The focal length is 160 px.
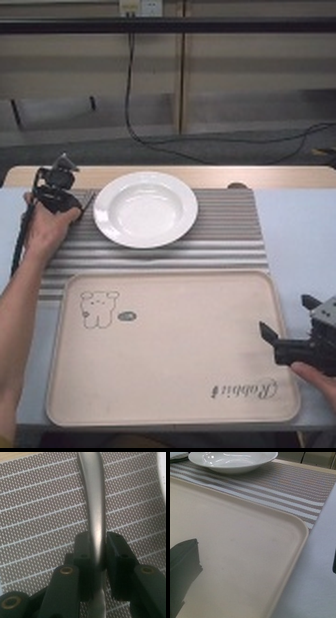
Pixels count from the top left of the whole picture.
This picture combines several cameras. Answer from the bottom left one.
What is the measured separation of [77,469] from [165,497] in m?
0.065

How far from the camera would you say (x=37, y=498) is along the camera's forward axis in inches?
4.64

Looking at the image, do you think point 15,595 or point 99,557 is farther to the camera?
point 99,557

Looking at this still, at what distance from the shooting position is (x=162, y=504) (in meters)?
0.121

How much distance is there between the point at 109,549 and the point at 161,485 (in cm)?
4.5

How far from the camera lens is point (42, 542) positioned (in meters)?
0.112

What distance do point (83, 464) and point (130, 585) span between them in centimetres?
7.9

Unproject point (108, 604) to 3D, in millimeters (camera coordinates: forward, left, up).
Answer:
(89, -14, -39)

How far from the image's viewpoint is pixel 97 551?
9.2 centimetres

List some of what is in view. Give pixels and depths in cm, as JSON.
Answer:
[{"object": "metal utensil handle", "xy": [94, 502], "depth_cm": 10.2}]

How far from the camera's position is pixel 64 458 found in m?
0.125

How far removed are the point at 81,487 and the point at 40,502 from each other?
0.103 feet

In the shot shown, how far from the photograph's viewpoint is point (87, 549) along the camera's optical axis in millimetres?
82

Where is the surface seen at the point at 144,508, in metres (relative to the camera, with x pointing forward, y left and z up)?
(0.120, -0.046, 0.020)

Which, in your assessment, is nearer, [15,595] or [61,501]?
[15,595]

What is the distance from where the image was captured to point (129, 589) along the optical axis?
0.252 ft

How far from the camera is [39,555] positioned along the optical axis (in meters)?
0.110

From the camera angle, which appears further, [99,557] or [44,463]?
[44,463]
